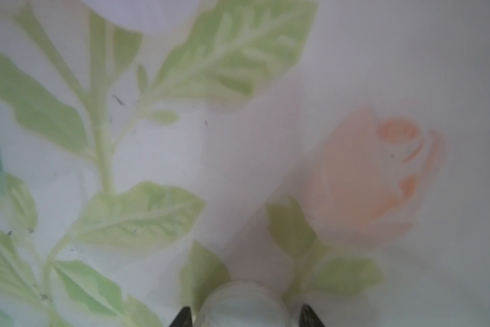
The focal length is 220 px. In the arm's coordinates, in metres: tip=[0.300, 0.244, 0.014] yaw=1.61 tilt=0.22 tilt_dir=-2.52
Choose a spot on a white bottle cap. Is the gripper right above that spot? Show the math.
White bottle cap: at (244, 326)
Where the gripper would land: (246, 314)
Offset right in the picture ≈ -0.001 m
Offset up in the picture ≈ -0.006 m
Picture right, in the arm's axes = (cos(yaw), sin(yaw)) = (cos(1.61), sin(1.61)) = (-0.039, 0.999)
Picture up, in the arm's axes = (-sin(yaw), cos(yaw)) = (-0.999, -0.039)
Move = offset right × picture right + offset up × picture up = -0.001 × (-0.039, 0.999) + (-0.006) × (-0.999, -0.039) = (0.006, -0.001) m
Target = tip + move = (0.300, 0.244) + (0.006, -0.001) = (0.306, 0.243) m
Length of the move = √(0.006² + (-0.001)²) = 0.006 m
Lined up (within 0.02 m)? 0.006 < 0.02, so yes
